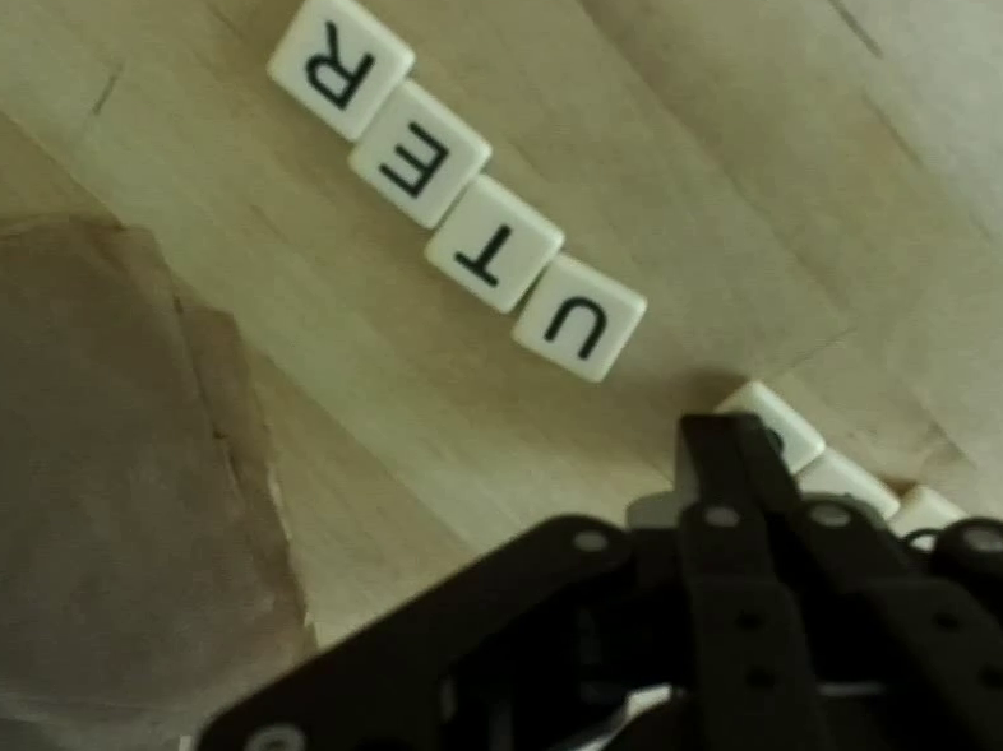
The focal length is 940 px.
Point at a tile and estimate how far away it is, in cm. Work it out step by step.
Pixel: (343, 61)
Endpoints: (291, 23), (386, 97)
Apparent size = √((386 - 291)² + (97 - 23)²) = 120 px
Real size ≈ 1.9 cm
Distance = focal length × real size / apparent size = 940 × 1.9 / 120 = 14.9 cm
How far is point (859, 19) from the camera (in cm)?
13.6
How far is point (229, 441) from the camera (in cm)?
20.0
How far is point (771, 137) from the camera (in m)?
0.15
